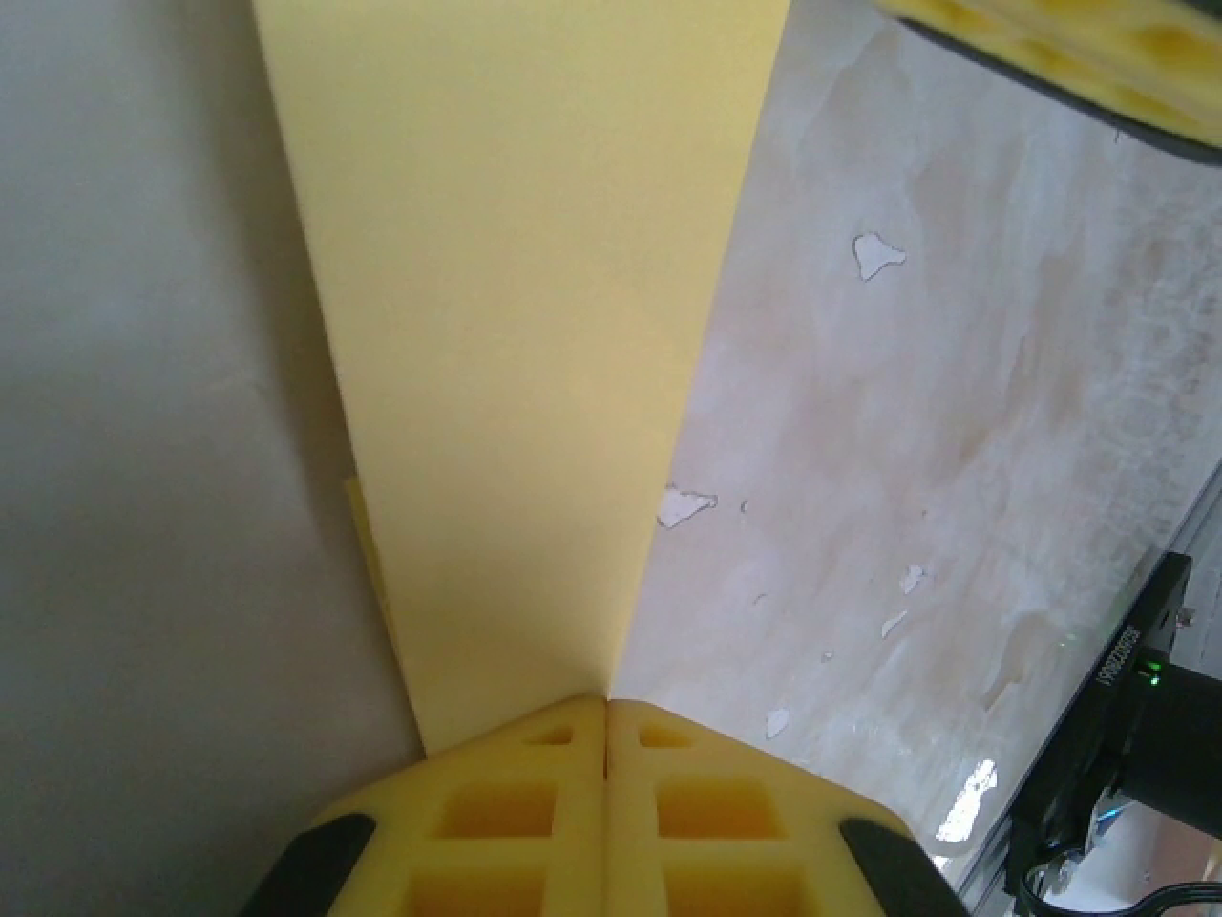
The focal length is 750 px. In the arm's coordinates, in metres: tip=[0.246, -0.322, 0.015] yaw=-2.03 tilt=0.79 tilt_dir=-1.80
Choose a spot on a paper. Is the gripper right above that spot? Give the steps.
Paper: at (516, 346)
Going straight down, the gripper lands at: (590, 730)
Error right in the image: about -0.014 m
Error up in the image: about 0.050 m
Image right, in the arm's axes = (cos(yaw), sin(yaw)) = (cos(-2.03), sin(-2.03)) = (-0.443, -0.896)
Image up, in the arm's axes = (-sin(yaw), cos(yaw)) = (0.896, -0.443)
Move = error right * image right + error up * image up = -0.014 * (-0.443, -0.896) + 0.050 * (0.896, -0.443) = (0.051, -0.010) m
New position = tip + move = (0.246, -0.322) + (0.051, -0.010) = (0.297, -0.332) m
Length of the move = sqrt(0.051^2 + (-0.010)^2) = 0.052 m
Lined up (within 0.02 m)? 0.052 >= 0.02, so no
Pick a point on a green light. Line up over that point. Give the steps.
Green light: at (1152, 677)
Going straight down, the gripper lands at: (590, 730)
Error right in the image: about 0.310 m
Error up in the image: about -0.119 m, ignoring height (the point only appears above the landing spot because of the viewpoint)
Image right, in the arm's axes = (cos(yaw), sin(yaw)) = (cos(-2.03), sin(-2.03)) = (-0.443, -0.896)
Image up, in the arm's axes = (-sin(yaw), cos(yaw)) = (0.896, -0.443)
Move = error right * image right + error up * image up = 0.310 * (-0.443, -0.896) + (-0.119) * (0.896, -0.443) = (-0.244, -0.225) m
New position = tip + move = (0.246, -0.322) + (-0.244, -0.225) = (0.002, -0.547) m
Length of the move = sqrt((-0.244)^2 + (-0.225)^2) = 0.332 m
Already lined up (within 0.02 m)? 0.332 >= 0.02, so no
